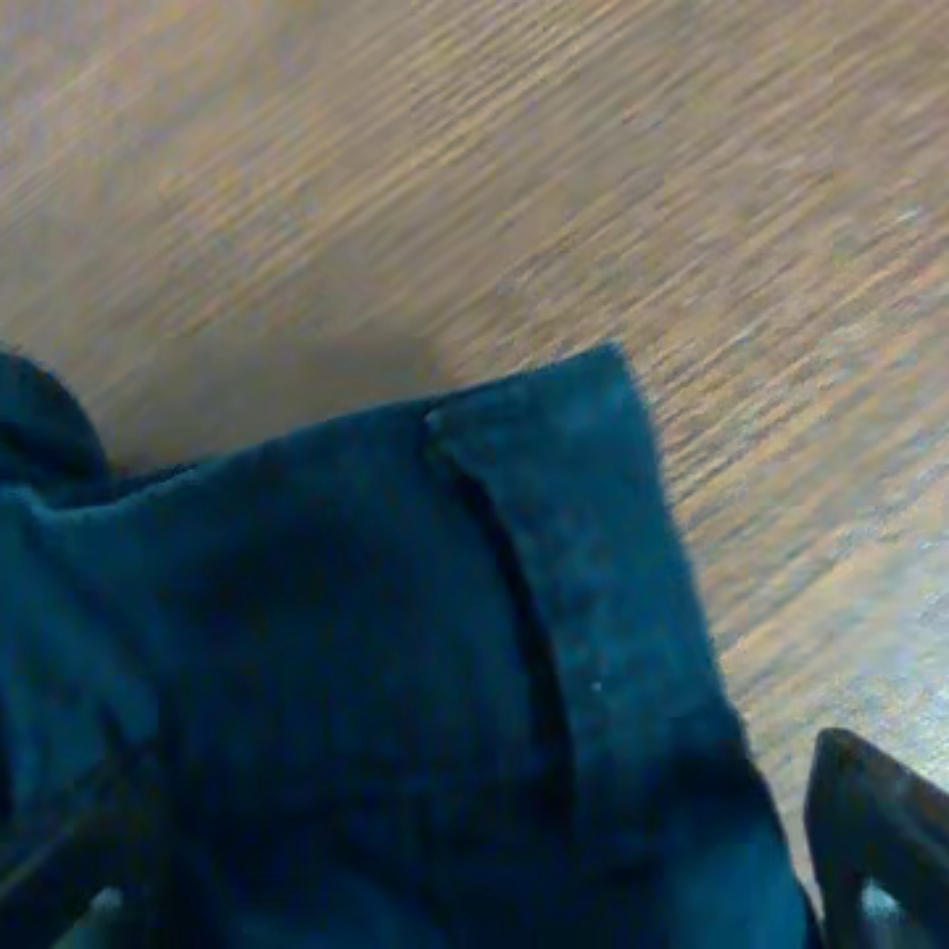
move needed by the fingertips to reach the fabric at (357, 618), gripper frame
left: 0.018 m; up: 0.004 m; forward: 0.025 m
